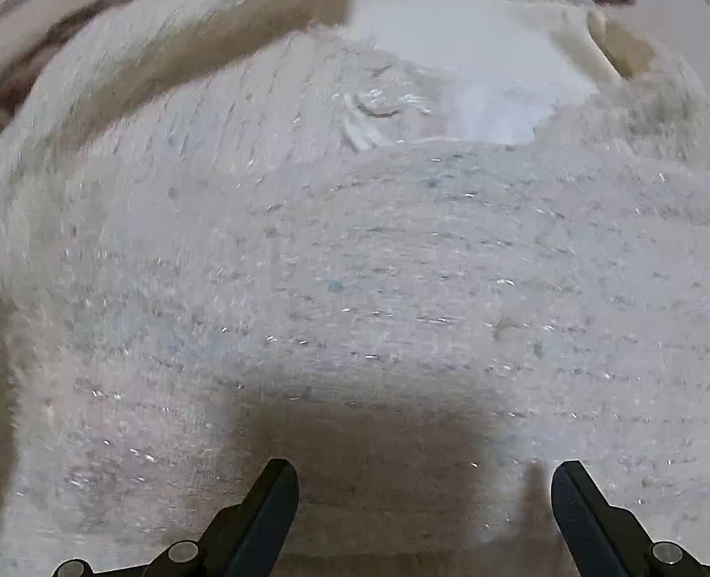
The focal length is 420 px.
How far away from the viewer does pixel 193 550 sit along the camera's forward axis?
0.071 metres

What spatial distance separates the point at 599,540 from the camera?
0.065 metres

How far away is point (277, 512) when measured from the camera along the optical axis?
89 mm

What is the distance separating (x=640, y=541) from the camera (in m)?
0.060

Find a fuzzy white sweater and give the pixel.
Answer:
(414,274)

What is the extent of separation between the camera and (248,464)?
0.104 m
